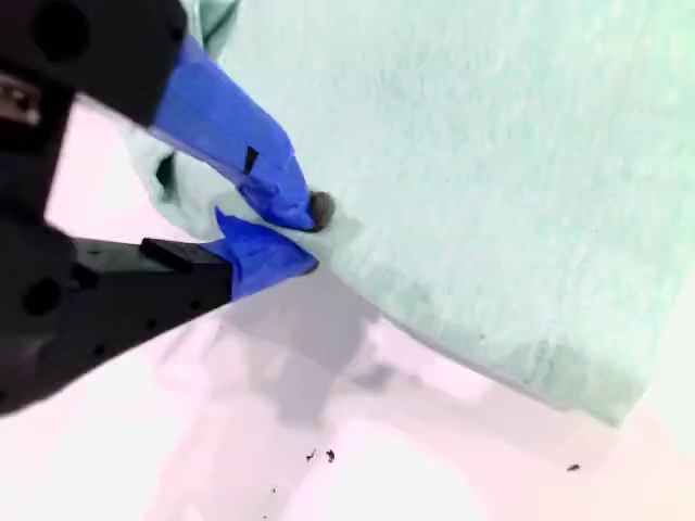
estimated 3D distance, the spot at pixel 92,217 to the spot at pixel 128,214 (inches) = 1.0
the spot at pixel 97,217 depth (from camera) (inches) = 8.9
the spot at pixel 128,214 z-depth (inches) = 8.5
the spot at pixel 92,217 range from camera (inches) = 9.0
